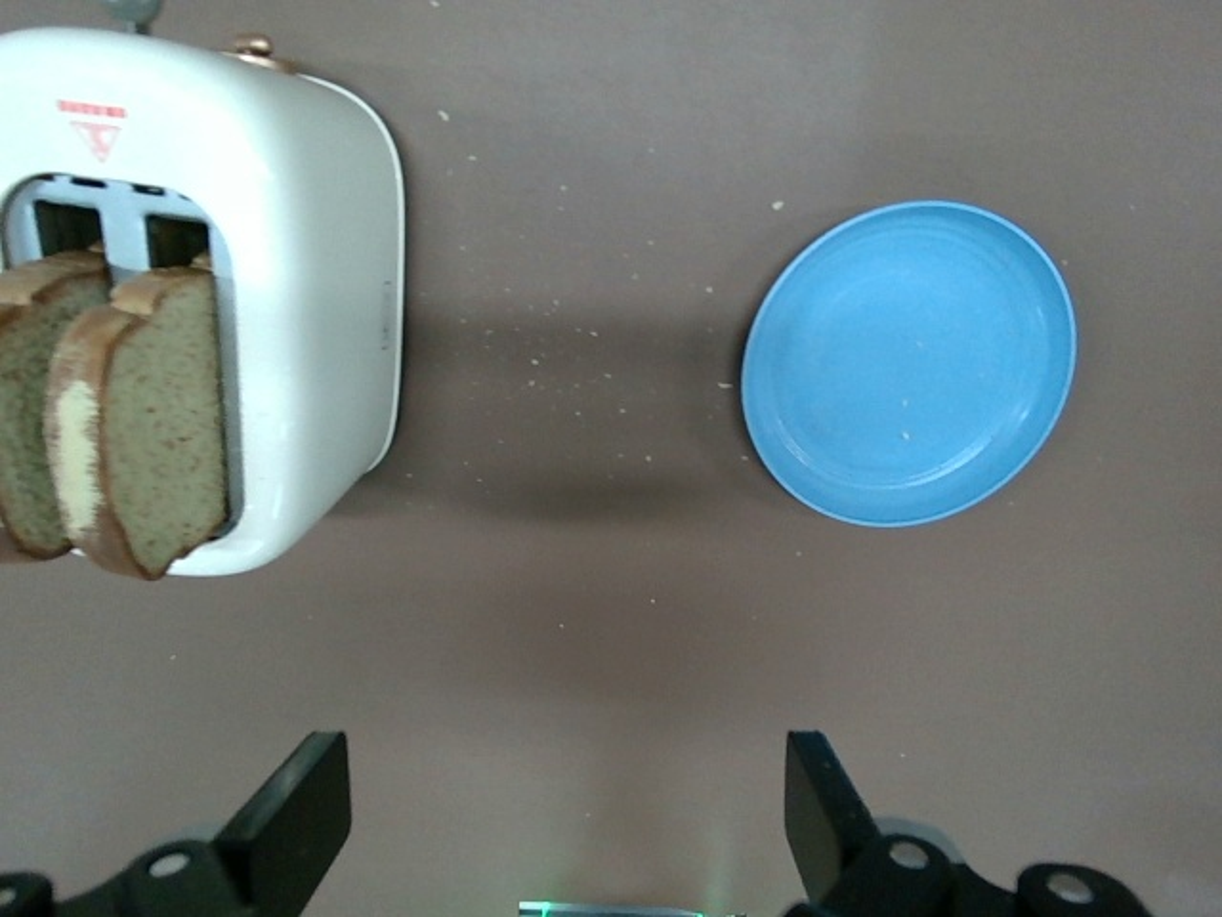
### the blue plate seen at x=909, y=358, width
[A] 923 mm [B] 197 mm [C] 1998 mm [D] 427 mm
B

